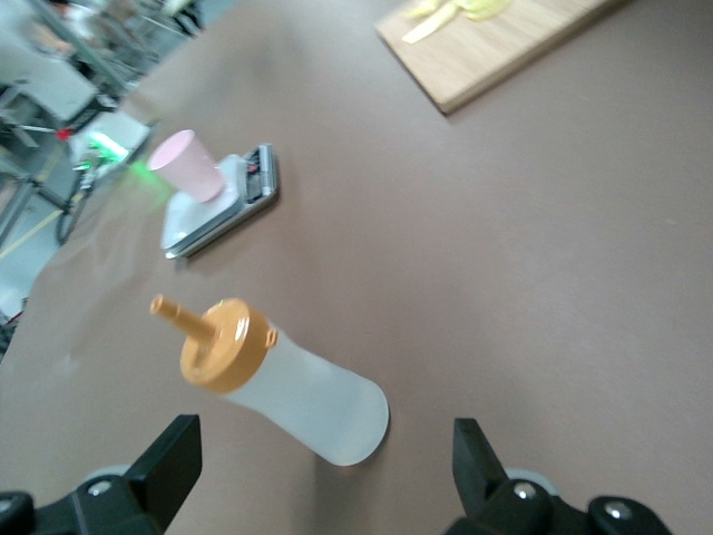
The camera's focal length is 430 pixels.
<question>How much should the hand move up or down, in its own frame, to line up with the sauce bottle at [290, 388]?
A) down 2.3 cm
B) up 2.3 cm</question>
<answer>A</answer>
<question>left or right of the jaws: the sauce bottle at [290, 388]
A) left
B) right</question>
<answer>A</answer>
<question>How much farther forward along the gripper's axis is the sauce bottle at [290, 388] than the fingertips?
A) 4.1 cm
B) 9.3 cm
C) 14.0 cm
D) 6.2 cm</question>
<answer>B</answer>
